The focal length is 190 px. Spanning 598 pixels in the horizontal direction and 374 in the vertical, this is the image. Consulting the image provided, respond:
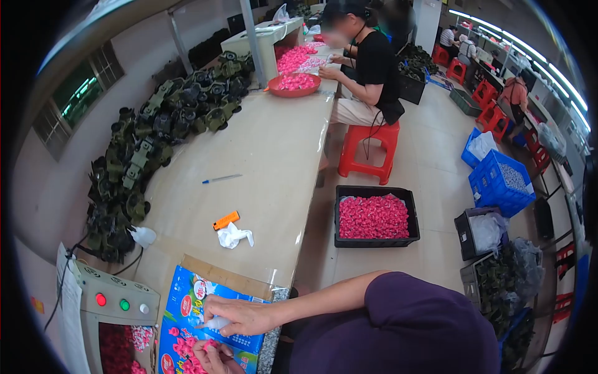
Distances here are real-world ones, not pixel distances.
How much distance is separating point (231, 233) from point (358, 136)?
922 mm

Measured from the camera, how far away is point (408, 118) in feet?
6.847

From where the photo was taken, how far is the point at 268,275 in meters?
0.419

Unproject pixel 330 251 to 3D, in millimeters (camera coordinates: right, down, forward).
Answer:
(157, 349, 1170)

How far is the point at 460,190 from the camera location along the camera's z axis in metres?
1.349

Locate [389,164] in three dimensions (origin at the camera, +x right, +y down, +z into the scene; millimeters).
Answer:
(585, -223, 1245)

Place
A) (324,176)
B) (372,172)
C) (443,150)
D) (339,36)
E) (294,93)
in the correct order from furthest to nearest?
(443,150), (324,176), (372,172), (339,36), (294,93)

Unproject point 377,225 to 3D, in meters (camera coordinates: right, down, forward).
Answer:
(0.447, 0.182, 1.133)

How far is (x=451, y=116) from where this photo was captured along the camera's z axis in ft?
7.166

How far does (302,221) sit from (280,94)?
614 mm

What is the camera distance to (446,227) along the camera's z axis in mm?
1222

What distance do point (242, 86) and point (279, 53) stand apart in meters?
0.519

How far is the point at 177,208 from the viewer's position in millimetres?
516

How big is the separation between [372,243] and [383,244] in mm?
72

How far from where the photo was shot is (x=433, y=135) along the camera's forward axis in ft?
6.198

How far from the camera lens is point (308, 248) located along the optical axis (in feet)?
3.852

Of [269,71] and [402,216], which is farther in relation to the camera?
[402,216]

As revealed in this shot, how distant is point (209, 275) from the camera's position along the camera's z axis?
16.41 inches

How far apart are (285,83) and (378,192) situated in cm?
90.8

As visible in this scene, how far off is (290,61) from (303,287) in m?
1.380

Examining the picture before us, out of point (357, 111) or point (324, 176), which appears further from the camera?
point (324, 176)

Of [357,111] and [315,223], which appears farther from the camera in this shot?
[315,223]

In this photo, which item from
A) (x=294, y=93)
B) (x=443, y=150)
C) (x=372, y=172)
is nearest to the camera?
(x=294, y=93)
